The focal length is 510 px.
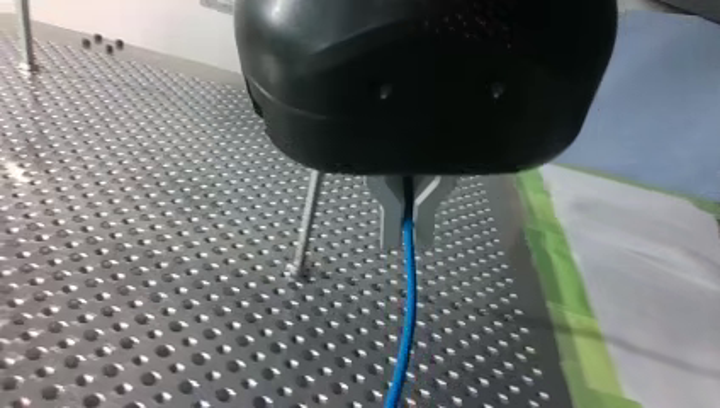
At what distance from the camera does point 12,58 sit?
22.71 inches

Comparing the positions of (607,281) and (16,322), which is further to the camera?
(607,281)

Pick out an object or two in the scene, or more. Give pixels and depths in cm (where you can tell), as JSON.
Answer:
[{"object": "blue cable", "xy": [411, 298]}, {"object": "thin post", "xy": [308, 223], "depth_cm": 35.7}]

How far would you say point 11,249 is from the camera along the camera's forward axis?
0.331 meters

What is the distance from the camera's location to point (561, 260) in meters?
0.485

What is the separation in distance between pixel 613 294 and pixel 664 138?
1.736 ft

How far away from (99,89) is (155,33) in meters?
0.583

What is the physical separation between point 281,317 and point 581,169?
0.546 meters

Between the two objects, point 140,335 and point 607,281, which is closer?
point 140,335

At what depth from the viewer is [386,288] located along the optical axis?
0.387 m

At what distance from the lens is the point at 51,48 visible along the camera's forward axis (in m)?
0.627

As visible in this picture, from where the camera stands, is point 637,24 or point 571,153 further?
point 637,24

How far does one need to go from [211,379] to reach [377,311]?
124 millimetres

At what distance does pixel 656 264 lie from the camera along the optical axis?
544 millimetres

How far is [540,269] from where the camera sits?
1.524 ft

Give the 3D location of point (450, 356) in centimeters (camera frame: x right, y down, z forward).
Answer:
(5.6, 9.0, 34.3)

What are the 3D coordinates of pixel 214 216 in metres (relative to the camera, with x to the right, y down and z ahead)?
(-0.121, -0.003, 0.414)

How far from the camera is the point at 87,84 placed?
22.26 inches
